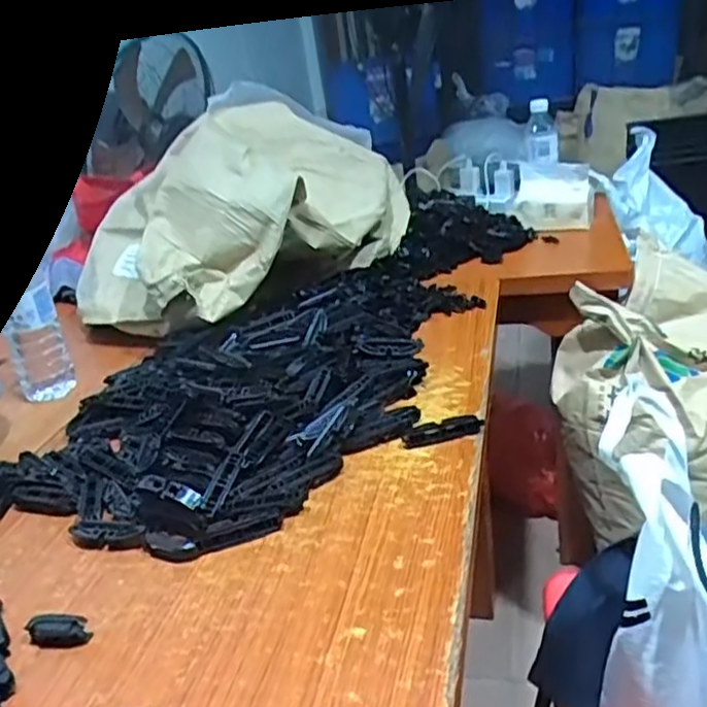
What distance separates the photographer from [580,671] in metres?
0.66

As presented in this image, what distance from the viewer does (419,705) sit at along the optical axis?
439mm

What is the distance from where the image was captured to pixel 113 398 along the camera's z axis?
2.707ft

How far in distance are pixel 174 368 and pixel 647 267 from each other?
2.299 feet

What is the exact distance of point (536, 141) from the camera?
1347mm

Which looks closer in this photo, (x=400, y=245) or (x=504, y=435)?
(x=400, y=245)

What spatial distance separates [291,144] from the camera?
3.764ft

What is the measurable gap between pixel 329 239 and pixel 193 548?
58.2 centimetres

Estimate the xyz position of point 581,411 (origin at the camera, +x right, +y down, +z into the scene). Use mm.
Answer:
(321, 82, 1004)

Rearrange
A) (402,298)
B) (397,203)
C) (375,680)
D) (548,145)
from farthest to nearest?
(548,145)
(397,203)
(402,298)
(375,680)

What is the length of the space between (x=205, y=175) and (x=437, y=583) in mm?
733

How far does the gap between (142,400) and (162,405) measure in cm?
3.6

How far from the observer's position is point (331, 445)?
2.259 feet

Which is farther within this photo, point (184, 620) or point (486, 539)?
point (486, 539)

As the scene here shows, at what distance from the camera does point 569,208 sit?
125.9 centimetres

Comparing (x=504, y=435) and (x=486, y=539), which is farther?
(x=504, y=435)

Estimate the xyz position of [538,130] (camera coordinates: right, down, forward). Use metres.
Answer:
(0.360, -0.434, 1.386)

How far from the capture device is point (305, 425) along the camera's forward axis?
28.55 inches

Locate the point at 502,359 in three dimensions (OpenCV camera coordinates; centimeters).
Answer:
(41.6, 1.6, 199.1)

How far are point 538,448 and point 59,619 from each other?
1.15 meters

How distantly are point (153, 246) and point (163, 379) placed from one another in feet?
0.80

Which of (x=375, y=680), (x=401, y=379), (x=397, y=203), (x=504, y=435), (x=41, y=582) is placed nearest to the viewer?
(x=375, y=680)

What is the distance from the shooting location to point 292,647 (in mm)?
497
